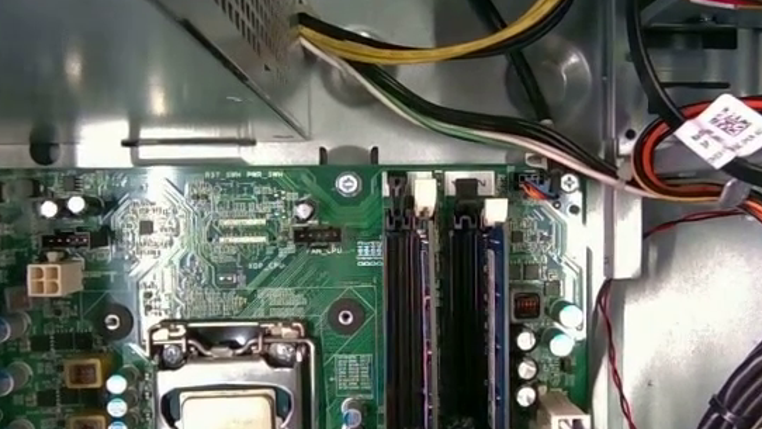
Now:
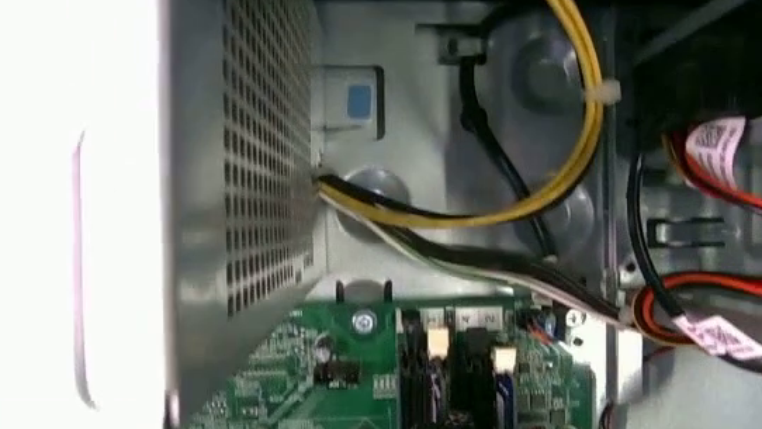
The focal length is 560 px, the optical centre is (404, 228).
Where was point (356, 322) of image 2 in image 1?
[339, 184]
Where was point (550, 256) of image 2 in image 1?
[545, 120]
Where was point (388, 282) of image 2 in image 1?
[374, 148]
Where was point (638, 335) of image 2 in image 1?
[638, 205]
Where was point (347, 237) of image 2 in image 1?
[331, 101]
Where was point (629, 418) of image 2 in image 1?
[627, 300]
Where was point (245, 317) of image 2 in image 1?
out of view
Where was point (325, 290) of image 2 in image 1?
[307, 155]
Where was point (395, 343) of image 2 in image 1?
[381, 208]
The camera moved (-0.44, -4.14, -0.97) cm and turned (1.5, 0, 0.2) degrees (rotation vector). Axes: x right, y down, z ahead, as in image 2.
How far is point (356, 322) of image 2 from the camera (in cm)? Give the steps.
In image 1: (339, 184)
Lens distortion: small
With the camera's turn undone = (339, 184) rotated by (-1.5, 0, -0.2) degrees = (339, 199)
Disparity in y = 199 - 322 = -123 px
Pixels from centre = 199 - 228 = -29 px
Depth = (focal length · move down - pixels from centre · move ahead) / disparity = (560 · (-4.14) - (-29) · (-0.97)) / (-123) = (-2318.4 - 28.13) / (-123) = -2346.53 / (-123) = 19.1 cm
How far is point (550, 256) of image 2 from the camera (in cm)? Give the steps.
In image 1: (545, 120)
Lens distortion: small
With the camera's turn undone = (545, 120) rotated by (-1.5, 0, -0.2) degrees = (544, 135)
Disparity in y = 135 - 256 = -121 px
Pixels from centre = 135 - 228 = -93 px
Depth = (focal length · move down - pixels from centre · move ahead) / disparity = (560 · (-4.14) - (-93) · (-0.97)) / (-121) = (-2318.4 - 90.21) / (-121) = -2408.61 / (-121) = 19.9 cm
